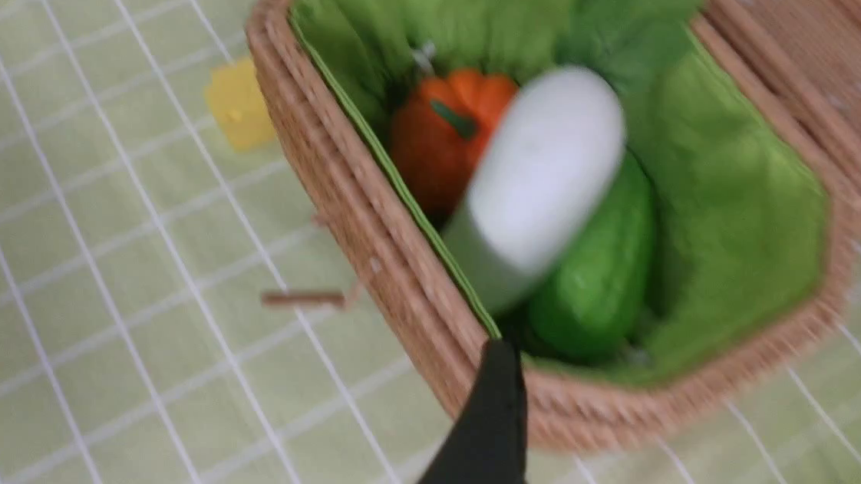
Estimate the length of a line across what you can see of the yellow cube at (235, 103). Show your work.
Actual span: about 4.7 cm
Edge pixels: (224, 66), (250, 148)
Span in pixels = sqrt((250 - 224)^2 + (148 - 66)^2) = 86 px
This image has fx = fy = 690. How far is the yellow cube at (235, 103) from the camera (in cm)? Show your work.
Depth = focal length * actual span / span in pixels = 690 * 4.7 / 86 = 37.7 cm
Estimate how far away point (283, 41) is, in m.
0.275
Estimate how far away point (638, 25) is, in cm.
28.2
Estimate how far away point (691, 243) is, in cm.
31.5
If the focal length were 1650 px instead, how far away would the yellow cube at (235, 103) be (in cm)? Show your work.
Depth = focal length * actual span / span in pixels = 1650 * 4.7 / 86 = 90.2 cm
